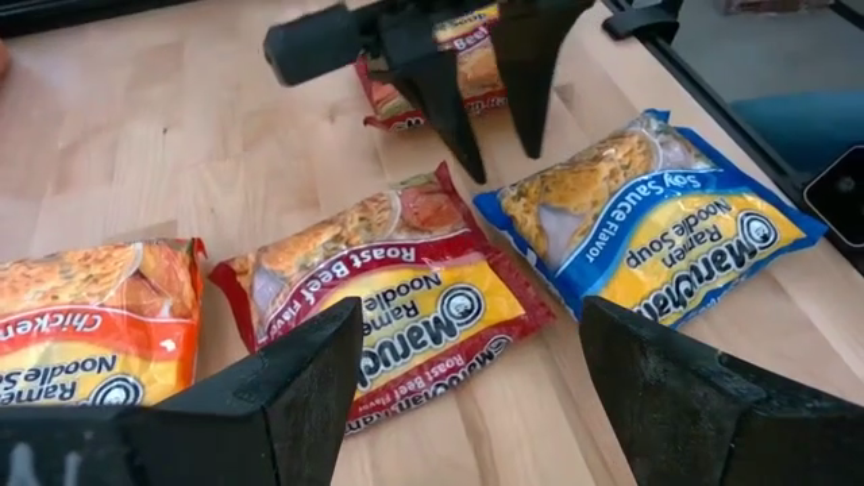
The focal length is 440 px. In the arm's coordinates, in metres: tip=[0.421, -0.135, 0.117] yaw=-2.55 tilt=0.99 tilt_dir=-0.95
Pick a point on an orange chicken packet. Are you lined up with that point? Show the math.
Orange chicken packet: at (83, 324)
Where the gripper would land if it went straight down: (471, 436)
Gap right in the image ≈ -0.190 m
Gap up in the image ≈ 0.048 m
Image right, in the arm's axes = (cos(yaw), sin(yaw)) = (cos(-2.55), sin(-2.55)) = (-0.830, -0.558)
Image up, in the arm's axes = (-sin(yaw), cos(yaw)) = (0.558, -0.830)
Move = gap right * image right + gap up * image up = -0.190 * (-0.830, -0.558) + 0.048 * (0.558, -0.830) = (0.184, 0.066) m
Target = tip + move = (0.421, -0.135) + (0.184, 0.066) = (0.605, -0.069) m
Distance to move = sqrt(0.184^2 + 0.066^2) = 0.195 m
Lined up (within 0.02 m)? 0.195 >= 0.02, so no
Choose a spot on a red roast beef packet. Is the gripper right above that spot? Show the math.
Red roast beef packet: at (392, 304)
Where the gripper would land if it went straight down: (471, 436)
Gap right in the image ≈ -0.035 m
Gap up in the image ≈ 0.054 m
Image right, in the arm's axes = (cos(yaw), sin(yaw)) = (cos(-2.55), sin(-2.55)) = (-0.830, -0.558)
Image up, in the arm's axes = (-sin(yaw), cos(yaw)) = (0.558, -0.830)
Move = gap right * image right + gap up * image up = -0.035 * (-0.830, -0.558) + 0.054 * (0.558, -0.830) = (0.059, -0.025) m
Target = tip + move = (0.421, -0.135) + (0.059, -0.025) = (0.480, -0.160) m
Distance to move = sqrt(0.059^2 + (-0.025)^2) = 0.064 m
Lined up (within 0.02 m)? 0.064 >= 0.02, so no
